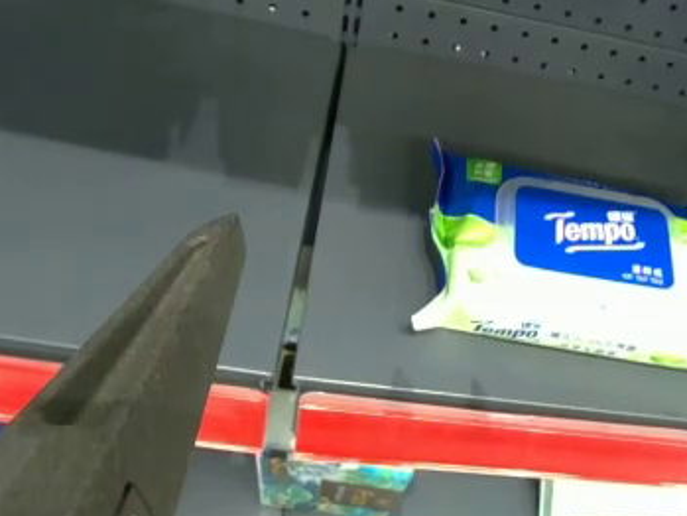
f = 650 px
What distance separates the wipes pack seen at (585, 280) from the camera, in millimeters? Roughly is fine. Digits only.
352
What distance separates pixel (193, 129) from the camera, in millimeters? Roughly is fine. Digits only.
448
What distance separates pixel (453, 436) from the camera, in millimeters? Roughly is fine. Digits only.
354
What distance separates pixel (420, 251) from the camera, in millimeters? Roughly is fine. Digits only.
411
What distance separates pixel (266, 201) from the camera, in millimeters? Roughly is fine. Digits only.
420
